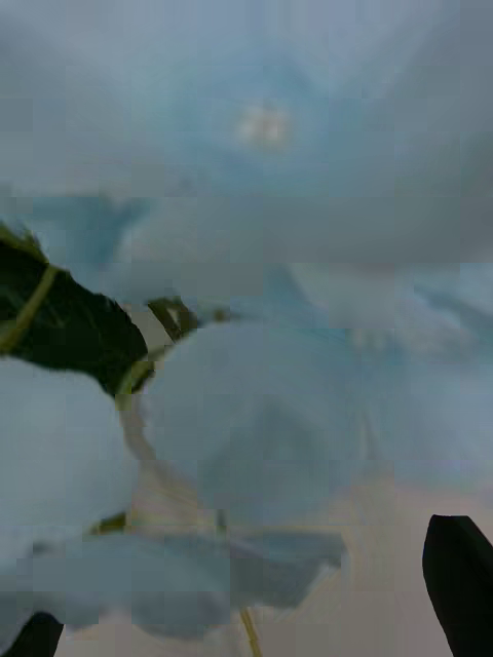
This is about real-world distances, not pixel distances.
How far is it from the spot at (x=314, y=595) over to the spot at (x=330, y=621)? Roughly 14 mm.
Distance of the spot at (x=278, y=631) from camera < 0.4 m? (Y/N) Y
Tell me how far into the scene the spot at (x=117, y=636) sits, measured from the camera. Roughly 167 mm from the viewpoint.
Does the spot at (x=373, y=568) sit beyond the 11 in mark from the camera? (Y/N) N
